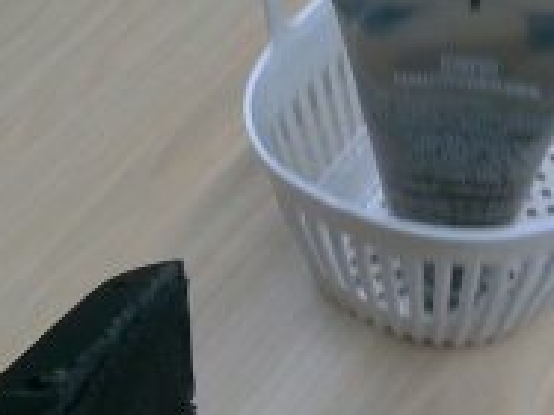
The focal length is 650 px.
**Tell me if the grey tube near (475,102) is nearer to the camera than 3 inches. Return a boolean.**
False

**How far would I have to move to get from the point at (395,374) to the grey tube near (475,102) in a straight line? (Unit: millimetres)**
It's about 121 millimetres.

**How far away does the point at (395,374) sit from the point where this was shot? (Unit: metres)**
It's about 0.238 metres away.

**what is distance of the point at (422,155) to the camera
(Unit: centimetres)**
Close to 17.8 centimetres.

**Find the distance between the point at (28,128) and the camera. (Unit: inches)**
About 13.4 inches from the camera.

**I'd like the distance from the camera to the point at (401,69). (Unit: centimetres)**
Depth: 15.6 centimetres.

